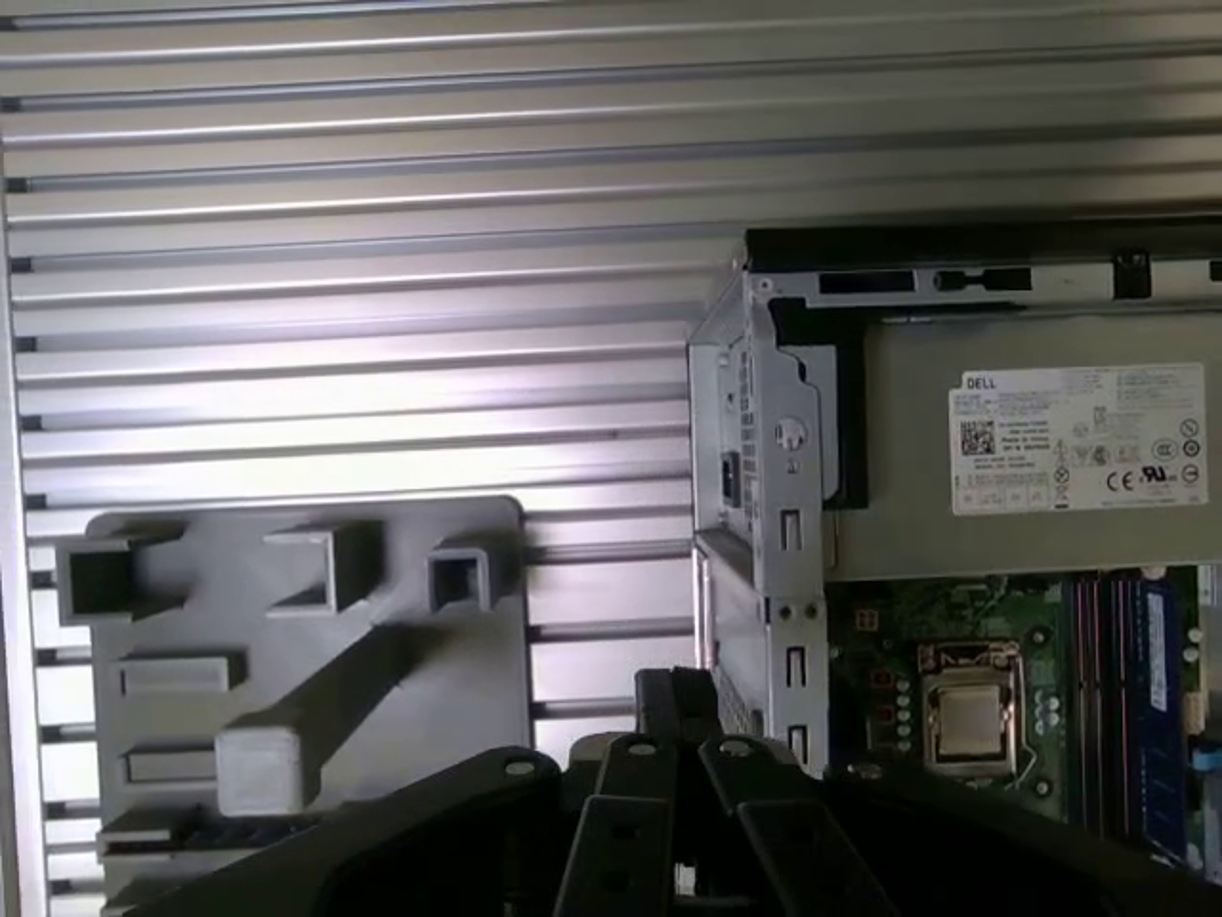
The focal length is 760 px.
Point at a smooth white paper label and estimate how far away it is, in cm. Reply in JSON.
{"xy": [1089, 438], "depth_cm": 22.4}
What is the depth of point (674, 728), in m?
0.133
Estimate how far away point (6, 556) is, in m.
0.381
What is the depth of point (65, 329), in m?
0.377
